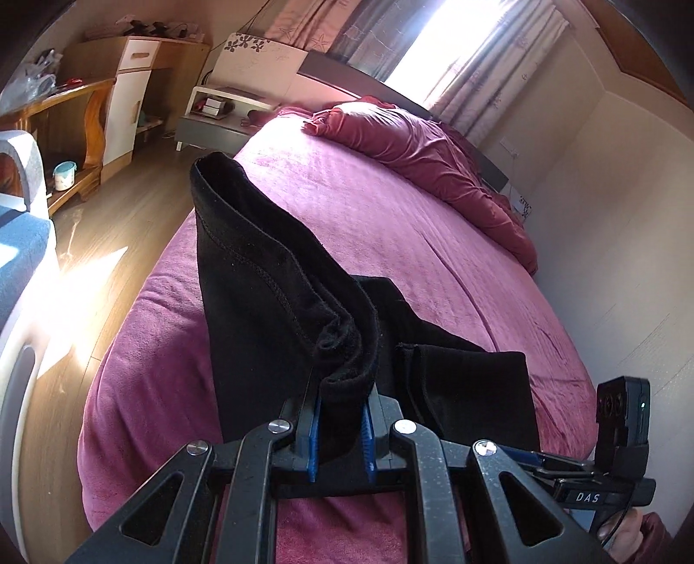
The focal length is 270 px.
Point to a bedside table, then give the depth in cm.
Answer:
(217, 117), 119.6 cm

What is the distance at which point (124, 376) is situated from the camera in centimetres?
16.3

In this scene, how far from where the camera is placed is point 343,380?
0.095m

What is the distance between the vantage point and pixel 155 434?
5.87 inches

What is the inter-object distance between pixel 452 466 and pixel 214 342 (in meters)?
0.169

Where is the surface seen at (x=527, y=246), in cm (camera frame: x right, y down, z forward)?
(118.7, -36.3, 137.5)

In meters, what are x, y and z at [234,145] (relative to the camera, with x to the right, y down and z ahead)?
(-0.614, -0.912, 1.256)

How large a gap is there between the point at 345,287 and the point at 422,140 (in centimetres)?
127.2

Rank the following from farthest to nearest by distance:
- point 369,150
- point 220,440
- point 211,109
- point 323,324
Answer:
point 211,109 > point 369,150 > point 220,440 > point 323,324

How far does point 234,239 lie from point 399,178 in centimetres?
105.3

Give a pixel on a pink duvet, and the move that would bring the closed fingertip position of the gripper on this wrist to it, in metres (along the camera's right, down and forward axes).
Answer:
[425, 148], offset (0.400, -0.769, 0.935)

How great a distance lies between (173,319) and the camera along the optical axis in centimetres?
21.9

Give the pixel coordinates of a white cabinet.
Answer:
(126,96)

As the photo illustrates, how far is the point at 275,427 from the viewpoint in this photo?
7.7 centimetres

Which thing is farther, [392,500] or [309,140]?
[309,140]

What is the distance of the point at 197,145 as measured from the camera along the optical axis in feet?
3.994

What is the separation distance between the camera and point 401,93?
1.365 m

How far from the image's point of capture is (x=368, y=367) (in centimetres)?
10.1

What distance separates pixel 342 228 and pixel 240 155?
12.95 inches

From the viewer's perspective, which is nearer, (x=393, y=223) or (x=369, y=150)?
(x=393, y=223)
